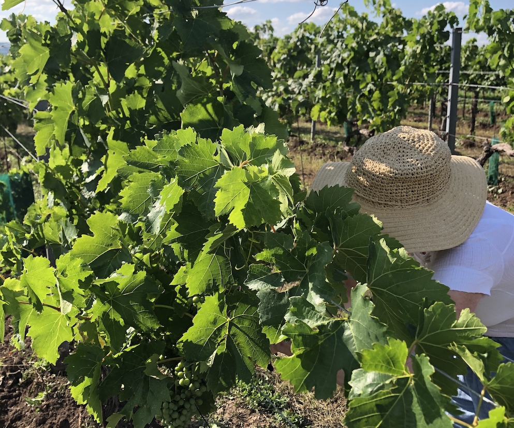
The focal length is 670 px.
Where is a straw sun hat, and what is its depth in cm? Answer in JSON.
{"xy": [413, 187], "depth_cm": 135.1}
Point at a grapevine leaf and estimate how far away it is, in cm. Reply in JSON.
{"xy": [314, 352], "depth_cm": 101.7}
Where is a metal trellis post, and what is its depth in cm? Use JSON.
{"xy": [453, 88], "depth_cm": 409.5}
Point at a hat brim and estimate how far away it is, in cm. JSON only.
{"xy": [426, 215], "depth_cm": 137.4}
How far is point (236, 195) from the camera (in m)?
1.048
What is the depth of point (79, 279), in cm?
122.7
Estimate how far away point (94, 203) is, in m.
2.007
